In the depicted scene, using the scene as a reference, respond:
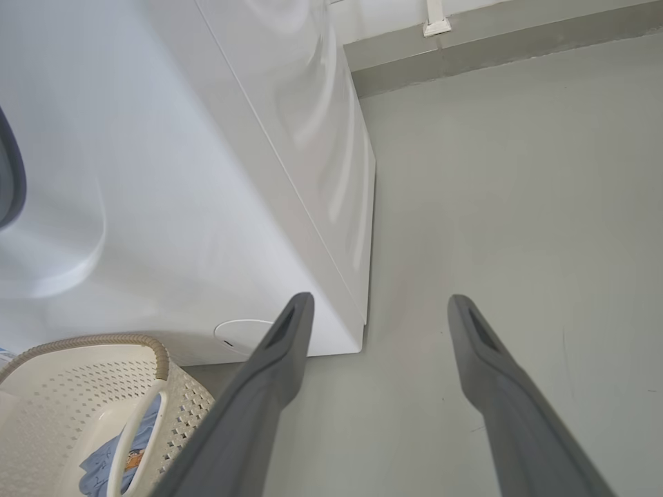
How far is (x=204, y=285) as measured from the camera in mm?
317

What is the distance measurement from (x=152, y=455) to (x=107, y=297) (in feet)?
0.505

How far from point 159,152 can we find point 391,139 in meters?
0.567

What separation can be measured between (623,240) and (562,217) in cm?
7.9

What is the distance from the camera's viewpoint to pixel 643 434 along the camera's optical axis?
0.856 ft

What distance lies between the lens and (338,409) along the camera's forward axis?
15.30 inches

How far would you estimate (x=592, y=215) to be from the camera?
0.416 meters

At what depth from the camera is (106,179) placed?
230 millimetres

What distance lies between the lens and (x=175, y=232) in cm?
26.3

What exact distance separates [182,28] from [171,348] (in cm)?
37.6

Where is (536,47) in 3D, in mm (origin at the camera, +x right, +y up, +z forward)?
(455, 450, 685)

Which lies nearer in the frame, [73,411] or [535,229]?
[535,229]

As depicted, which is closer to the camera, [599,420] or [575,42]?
[599,420]

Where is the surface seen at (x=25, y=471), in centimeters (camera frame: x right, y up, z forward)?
(-38.6, -28.0, 44.0)

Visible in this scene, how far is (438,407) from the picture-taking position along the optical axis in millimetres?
347

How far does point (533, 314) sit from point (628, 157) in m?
0.315

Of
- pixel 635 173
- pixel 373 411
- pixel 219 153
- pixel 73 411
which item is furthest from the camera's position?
pixel 73 411

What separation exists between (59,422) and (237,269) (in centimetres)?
41.4

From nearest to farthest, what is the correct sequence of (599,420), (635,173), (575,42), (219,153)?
(219,153) < (599,420) < (635,173) < (575,42)

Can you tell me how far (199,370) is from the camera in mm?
500

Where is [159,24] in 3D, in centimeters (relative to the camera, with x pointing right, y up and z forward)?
(-8.0, 10.4, 16.1)

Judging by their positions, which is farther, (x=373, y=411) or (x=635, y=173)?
(x=635, y=173)

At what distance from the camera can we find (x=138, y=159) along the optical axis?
0.705ft
